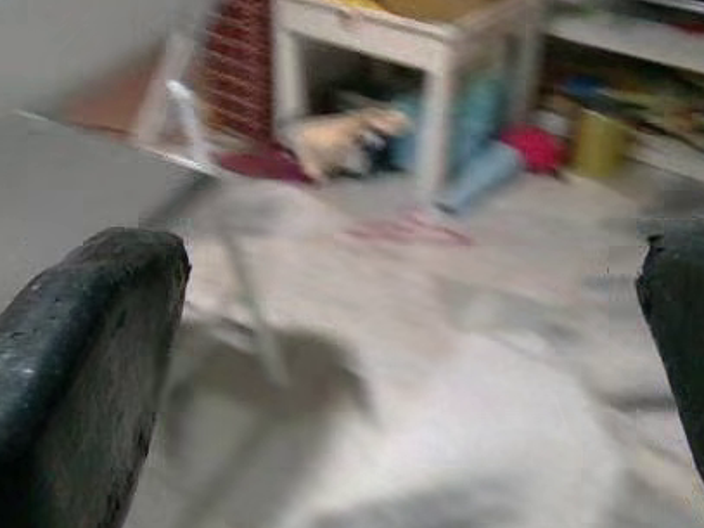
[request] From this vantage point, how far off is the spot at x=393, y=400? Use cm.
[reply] 108.2 centimetres
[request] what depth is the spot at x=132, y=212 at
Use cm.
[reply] 79.6 centimetres
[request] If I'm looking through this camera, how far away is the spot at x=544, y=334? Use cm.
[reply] 119.6 centimetres
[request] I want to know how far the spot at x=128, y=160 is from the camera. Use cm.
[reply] 88.9 centimetres
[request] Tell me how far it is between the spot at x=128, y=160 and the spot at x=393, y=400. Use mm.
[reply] 522 millimetres
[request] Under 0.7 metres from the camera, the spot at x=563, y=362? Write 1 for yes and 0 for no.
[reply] 0
